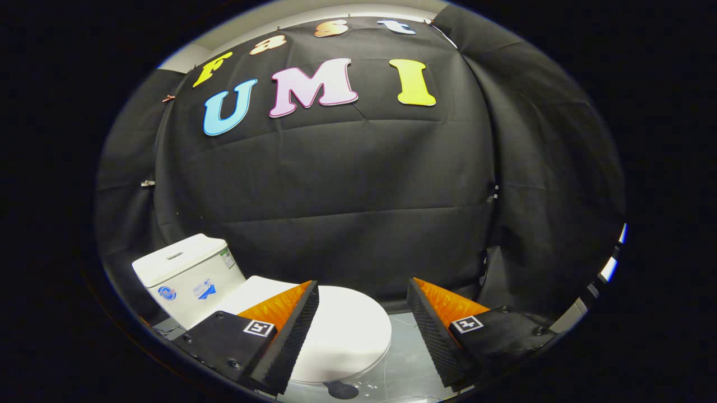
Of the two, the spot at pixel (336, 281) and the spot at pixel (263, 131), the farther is the spot at pixel (336, 281).
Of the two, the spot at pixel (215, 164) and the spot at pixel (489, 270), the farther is the spot at pixel (489, 270).
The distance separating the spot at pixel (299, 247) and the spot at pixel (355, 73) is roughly 87 cm.
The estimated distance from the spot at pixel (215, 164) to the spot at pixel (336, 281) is 82 cm.
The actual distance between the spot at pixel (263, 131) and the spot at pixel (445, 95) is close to 77 cm.
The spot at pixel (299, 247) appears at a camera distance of 70 cm.
